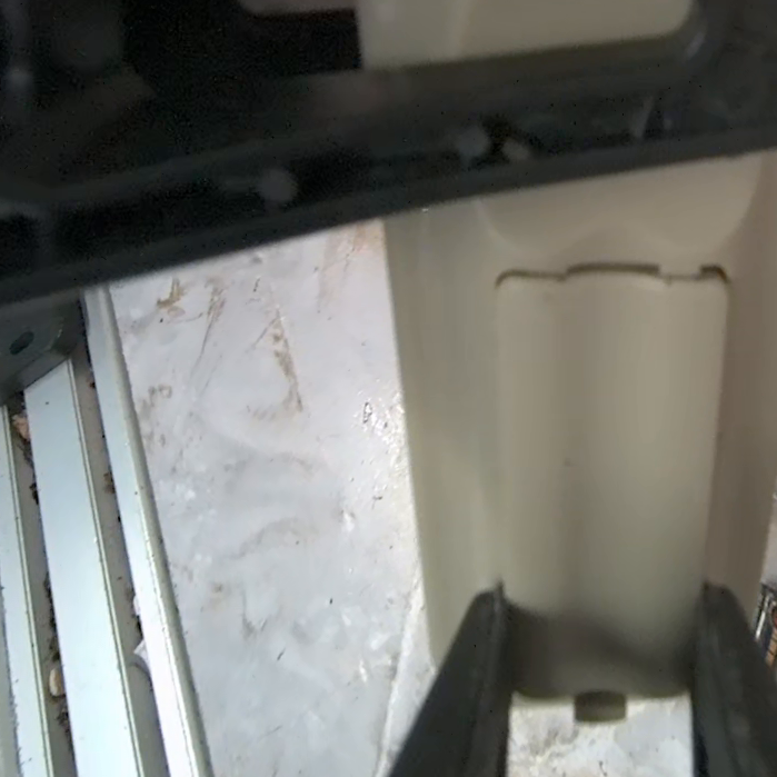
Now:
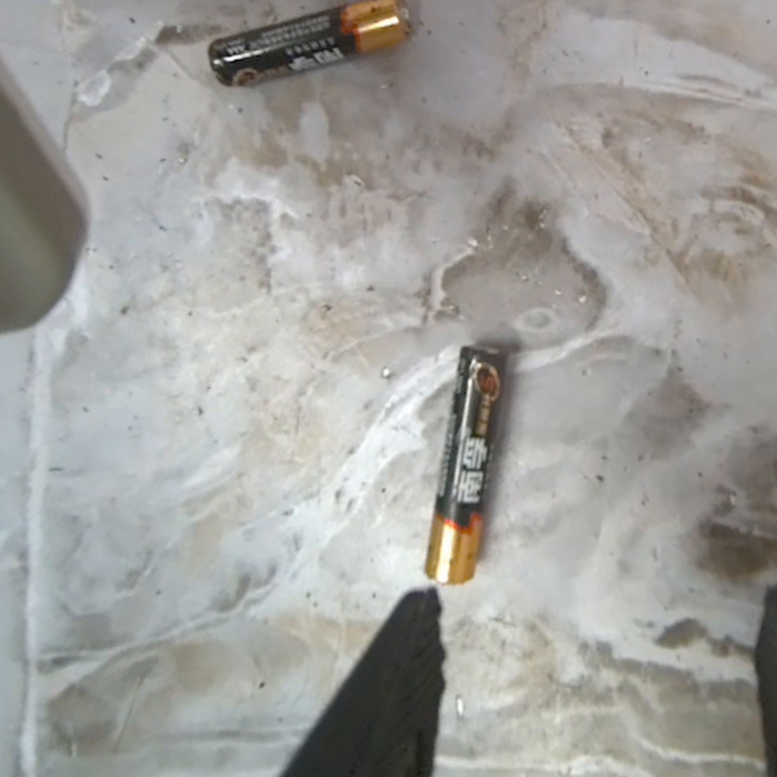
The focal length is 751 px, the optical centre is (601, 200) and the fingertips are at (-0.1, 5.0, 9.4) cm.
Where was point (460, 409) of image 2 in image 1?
[755, 637]
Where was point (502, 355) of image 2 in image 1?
out of view
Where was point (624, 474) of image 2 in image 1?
out of view
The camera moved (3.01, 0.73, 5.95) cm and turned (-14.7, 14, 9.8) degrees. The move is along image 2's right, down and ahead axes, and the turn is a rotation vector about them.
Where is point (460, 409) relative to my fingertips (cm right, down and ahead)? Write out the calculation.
Match in image 1: (755, 637)
Lens distortion: small
With the camera's turn undone = (755, 637) rotated by (14.7, -14, -9.8) degrees = (611, 388)
Parallax in x = 611 - 460 = 151 px
Pixels from centre = 611 - 601 = 10 px
Depth = (focal length × move right - pixels from centre × move ahead) / parallax = (751 × 3.01 - 10 × 5.95) / 151 = (2260.51 - 59.5) / 151 = 2201.01 / 151 = 14.6 cm
Right of the camera ≈ -2.7 cm
Down from the camera ≈ 3.8 cm
From the fingertips = (right, down, depth) - fingertips = (-2.7, 3.8, 14.6) - (-0.1, 5.0, 9.4) = (-2.6, -1.2, 5.2) cm
Is that point where the fingertips would close? no
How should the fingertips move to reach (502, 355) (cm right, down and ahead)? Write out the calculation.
Match in image 1: out of view, so can't triangulate
Estimated depth ≈ 15.6 cm
Right of the camera ≈ -2.0 cm
Down from the camera ≈ 3.0 cm
From the fingertips = (right, down, depth) - fingertips = (-2.0, 3.0, 15.6) - (-0.1, 5.0, 9.4) = (-1.9, -2.0, 6.2) cm
Is that point where the fingertips would close? no
